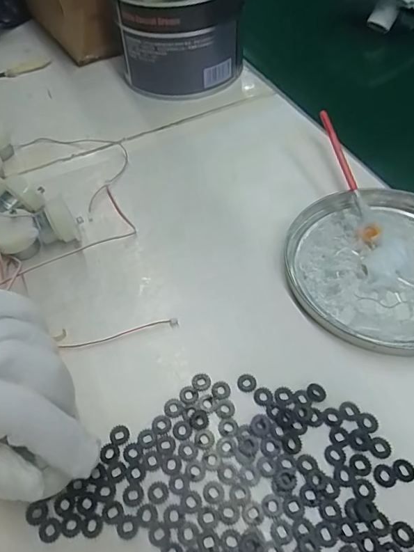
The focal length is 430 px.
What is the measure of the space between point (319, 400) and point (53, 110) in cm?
38.2

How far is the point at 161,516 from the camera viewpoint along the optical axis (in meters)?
0.206

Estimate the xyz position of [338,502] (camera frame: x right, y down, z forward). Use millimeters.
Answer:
(63, 109, 209)

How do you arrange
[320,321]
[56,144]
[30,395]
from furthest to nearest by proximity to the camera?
[56,144] > [320,321] > [30,395]

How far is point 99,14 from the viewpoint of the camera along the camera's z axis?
1.450 feet

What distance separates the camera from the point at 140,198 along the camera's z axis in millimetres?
348

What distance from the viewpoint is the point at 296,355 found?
0.257 metres

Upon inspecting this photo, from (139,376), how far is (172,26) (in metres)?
0.306

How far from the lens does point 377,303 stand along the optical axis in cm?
27.9

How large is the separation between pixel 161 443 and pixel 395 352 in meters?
0.146

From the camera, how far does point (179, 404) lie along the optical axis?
0.239 m

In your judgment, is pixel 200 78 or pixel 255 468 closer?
pixel 255 468

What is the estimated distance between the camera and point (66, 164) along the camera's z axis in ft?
1.228

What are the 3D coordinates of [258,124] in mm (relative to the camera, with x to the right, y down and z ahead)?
(47, -139, 396)

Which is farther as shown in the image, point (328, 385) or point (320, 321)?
point (320, 321)

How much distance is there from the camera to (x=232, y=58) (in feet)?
1.393

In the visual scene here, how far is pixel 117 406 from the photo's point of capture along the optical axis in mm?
238

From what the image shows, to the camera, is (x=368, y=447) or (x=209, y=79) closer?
(x=368, y=447)

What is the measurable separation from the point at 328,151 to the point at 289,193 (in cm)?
6.7

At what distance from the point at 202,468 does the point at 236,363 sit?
0.203ft

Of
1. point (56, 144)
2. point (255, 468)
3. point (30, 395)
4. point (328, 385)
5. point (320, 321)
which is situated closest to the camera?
point (30, 395)

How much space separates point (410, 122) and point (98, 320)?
49.1 cm

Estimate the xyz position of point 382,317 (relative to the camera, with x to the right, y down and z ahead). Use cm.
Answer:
(10.9, 2.6, 27.3)
